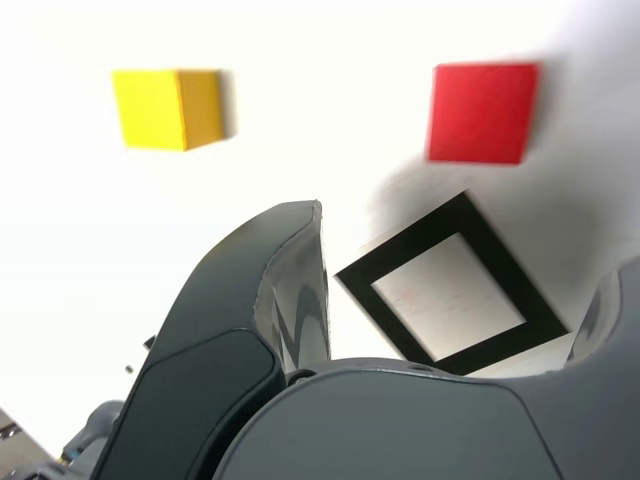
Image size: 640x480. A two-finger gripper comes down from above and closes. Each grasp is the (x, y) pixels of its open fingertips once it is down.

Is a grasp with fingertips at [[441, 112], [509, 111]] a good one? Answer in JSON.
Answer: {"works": false, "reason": "too_narrow"}

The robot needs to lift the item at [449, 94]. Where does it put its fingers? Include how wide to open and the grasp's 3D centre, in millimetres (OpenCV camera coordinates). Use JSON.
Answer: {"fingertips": [[407, 109], [547, 114]], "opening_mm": 64, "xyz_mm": [77, -62, 189]}

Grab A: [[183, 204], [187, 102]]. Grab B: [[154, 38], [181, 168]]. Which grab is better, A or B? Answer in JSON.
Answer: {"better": "B", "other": "finger_hits_object"}

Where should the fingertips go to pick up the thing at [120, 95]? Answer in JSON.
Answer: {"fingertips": [[162, 41], [200, 167]]}

